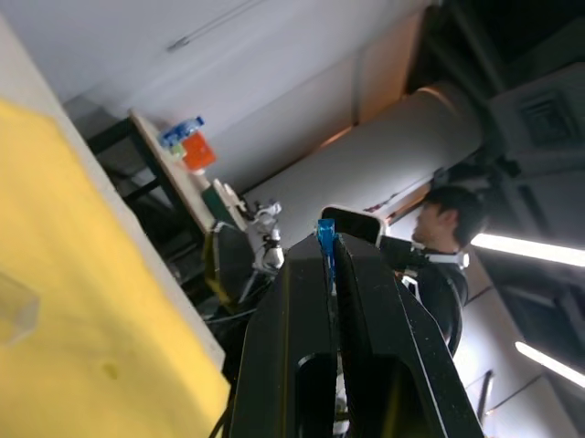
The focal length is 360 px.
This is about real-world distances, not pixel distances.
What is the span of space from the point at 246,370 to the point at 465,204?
3.593ft

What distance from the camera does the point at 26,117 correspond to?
477mm

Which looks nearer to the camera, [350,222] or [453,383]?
[453,383]

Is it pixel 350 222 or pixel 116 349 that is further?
pixel 116 349

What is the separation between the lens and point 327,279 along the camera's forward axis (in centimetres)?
7.2

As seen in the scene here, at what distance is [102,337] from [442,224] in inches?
37.21

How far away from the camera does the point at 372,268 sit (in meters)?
0.07

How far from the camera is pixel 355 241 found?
8.9 centimetres

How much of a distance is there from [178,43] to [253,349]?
1347 mm

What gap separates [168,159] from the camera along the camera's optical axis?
128.4 cm

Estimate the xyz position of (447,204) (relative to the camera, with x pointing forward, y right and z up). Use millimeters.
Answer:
(1041, 452, 44)

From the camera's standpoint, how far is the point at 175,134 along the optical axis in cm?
128.7

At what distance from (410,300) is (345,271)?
0.01 m

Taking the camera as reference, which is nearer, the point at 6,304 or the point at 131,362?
the point at 6,304

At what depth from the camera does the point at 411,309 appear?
69 millimetres

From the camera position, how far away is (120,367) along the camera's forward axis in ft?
1.08

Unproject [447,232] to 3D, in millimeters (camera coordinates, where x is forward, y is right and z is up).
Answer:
(1038, 451, -36)

